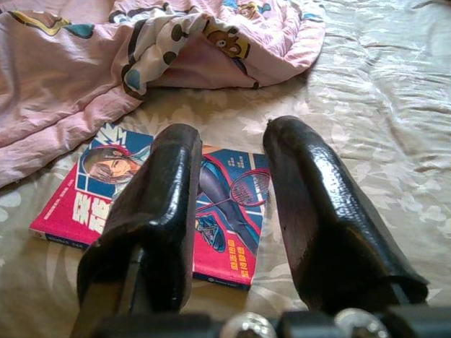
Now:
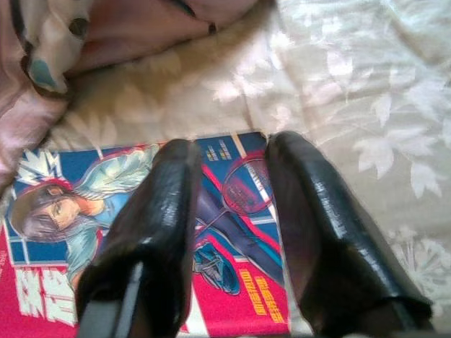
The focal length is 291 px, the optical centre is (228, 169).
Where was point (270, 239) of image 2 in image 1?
[255, 225]
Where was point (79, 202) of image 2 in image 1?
[131, 164]
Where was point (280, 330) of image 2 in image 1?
[244, 281]
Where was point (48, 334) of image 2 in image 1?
[86, 236]
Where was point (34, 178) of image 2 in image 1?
[106, 140]
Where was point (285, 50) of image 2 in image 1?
[304, 113]
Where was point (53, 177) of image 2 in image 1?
[118, 143]
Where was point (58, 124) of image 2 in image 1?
[130, 114]
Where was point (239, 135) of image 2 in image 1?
[254, 154]
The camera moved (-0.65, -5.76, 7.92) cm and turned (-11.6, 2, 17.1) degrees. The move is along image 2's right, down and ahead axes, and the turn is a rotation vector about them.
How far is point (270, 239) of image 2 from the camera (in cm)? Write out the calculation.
Match in image 1: (255, 225)
Lens distortion: small
Corrected for the turn = (255, 225) rotated by (11.6, -2, -17.1) degrees = (251, 157)
Disparity in y = 157 - 239 = -82 px
Pixels from centre = 157 - 169 = -12 px
Depth = (focal length · move down - pixels from centre · move ahead) / disparity = (291 · (-5.76) - (-12) · 7.92) / (-82) = (-1676.16 - (-95.04)) / (-82) = -1581.12 / (-82) = 19.3 cm
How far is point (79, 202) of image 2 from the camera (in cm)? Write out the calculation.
Match in image 1: (131, 164)
Lens distortion: small
Corrected for the turn = (131, 164) rotated by (11.6, -2, -17.1) degrees = (112, 136)
Disparity in y = 136 - 202 = -66 px
Pixels from centre = 136 - 169 = -33 px
Depth = (focal length · move down - pixels from centre · move ahead) / disparity = (291 · (-5.76) - (-33) · 7.92) / (-66) = (-1676.16 - (-261.36)) / (-66) = -1414.8 / (-66) = 21.4 cm
